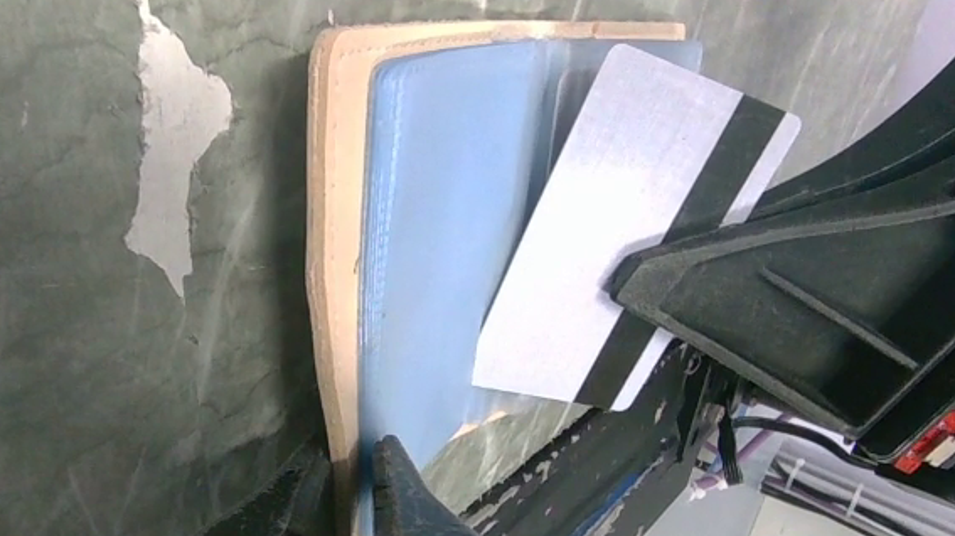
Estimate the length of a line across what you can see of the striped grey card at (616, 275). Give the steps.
True span ≈ 8.5 cm
Edge pixels: (559, 399), (708, 80)
Span in the image = √((708 − 559)² + (399 − 80)²) = 352 px
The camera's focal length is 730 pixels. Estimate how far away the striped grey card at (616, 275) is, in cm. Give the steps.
Distance from the camera = focal length × true span ÷ span in the image = 730 × 8.5 ÷ 352 = 17.6 cm
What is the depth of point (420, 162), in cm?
13.0
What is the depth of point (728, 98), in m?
0.162
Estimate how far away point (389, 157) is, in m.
0.122
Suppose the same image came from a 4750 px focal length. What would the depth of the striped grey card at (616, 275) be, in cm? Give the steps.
Distance from the camera = focal length × true span ÷ span in the image = 4750 × 8.5 ÷ 352 = 114.7 cm
